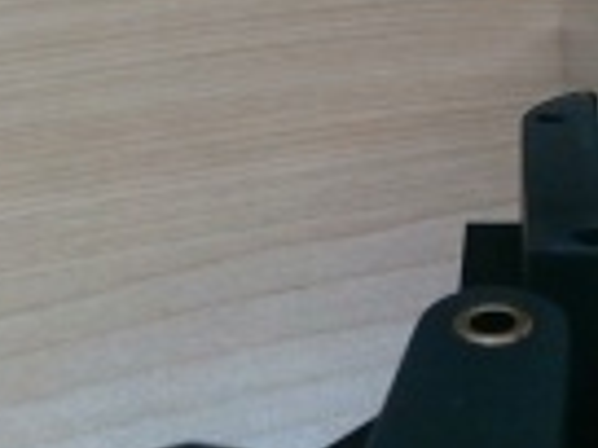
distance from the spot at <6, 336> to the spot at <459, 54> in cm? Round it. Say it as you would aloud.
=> nine centimetres
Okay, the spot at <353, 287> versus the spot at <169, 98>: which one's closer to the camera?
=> the spot at <353, 287>
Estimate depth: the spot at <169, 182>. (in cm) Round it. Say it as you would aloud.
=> eighteen centimetres
